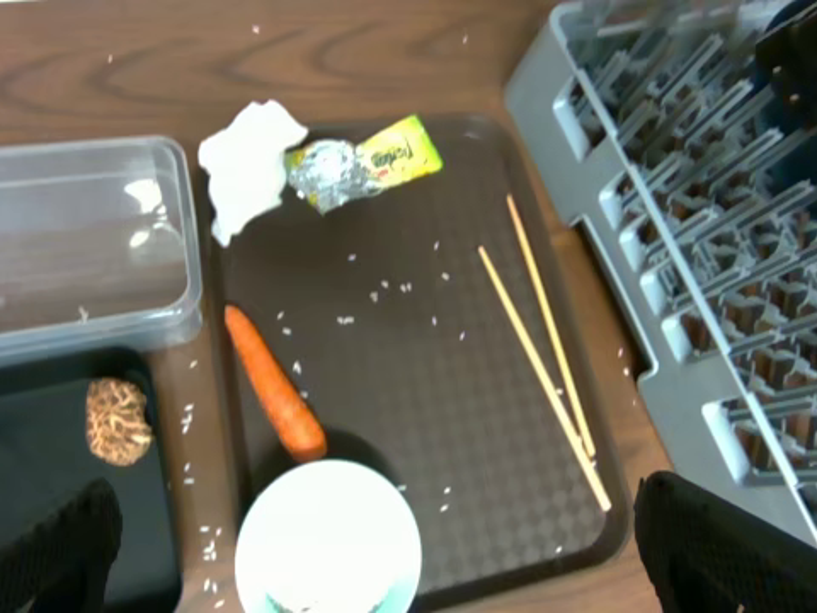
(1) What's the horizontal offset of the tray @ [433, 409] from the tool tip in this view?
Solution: Right 44mm
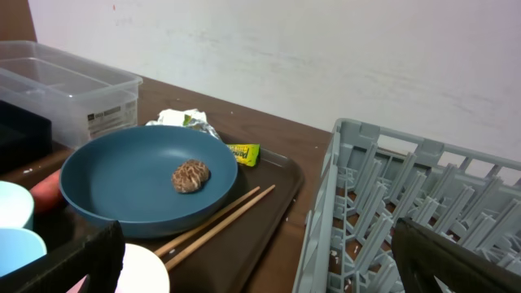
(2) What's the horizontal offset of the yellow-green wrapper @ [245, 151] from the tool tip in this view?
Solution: Left 24mm
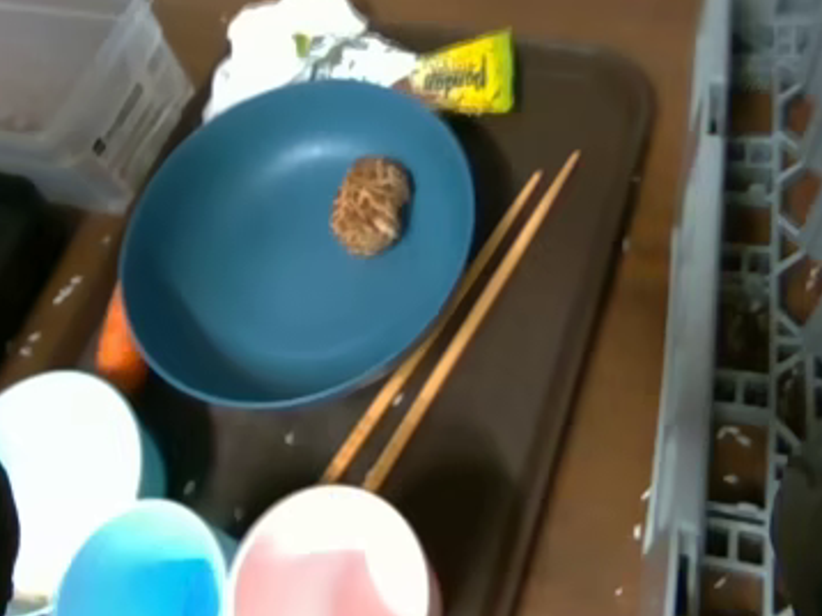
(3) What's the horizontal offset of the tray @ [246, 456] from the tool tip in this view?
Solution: Left 80mm
